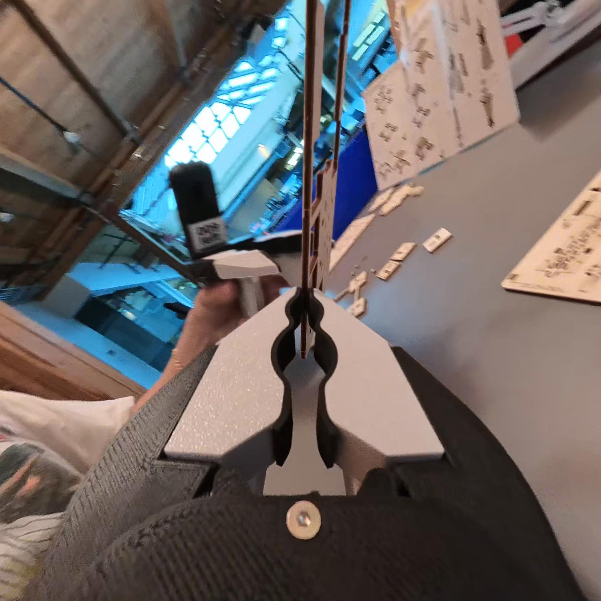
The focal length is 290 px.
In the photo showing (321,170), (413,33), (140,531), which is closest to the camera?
(140,531)

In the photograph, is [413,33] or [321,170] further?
[413,33]

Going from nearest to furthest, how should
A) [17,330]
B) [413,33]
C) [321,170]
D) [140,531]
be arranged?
1. [140,531]
2. [321,170]
3. [413,33]
4. [17,330]

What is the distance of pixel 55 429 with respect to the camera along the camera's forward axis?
37.2 centimetres

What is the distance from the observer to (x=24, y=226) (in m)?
4.26

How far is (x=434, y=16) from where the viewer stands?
35.7 centimetres

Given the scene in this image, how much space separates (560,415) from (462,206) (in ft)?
0.73

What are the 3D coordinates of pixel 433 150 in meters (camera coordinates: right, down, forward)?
(0.187, -0.206, 0.417)

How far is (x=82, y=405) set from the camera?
43.4cm

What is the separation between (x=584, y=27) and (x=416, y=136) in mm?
184

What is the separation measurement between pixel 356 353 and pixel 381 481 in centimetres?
4.0

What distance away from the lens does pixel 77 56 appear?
9.885 ft

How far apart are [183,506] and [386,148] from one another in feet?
1.88

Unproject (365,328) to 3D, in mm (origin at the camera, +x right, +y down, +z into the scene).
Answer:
(23, 11, 102)

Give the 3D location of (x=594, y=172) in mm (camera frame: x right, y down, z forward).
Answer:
(175, -75, 176)

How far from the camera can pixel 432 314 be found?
8.11 inches

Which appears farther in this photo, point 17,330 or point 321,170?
point 17,330

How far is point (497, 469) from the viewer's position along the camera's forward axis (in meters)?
0.06

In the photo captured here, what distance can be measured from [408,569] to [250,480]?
41mm

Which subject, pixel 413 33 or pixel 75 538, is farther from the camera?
pixel 413 33

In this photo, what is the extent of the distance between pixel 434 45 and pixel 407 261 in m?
0.28

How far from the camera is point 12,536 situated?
0.23m

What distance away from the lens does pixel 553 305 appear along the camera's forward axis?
0.14 m
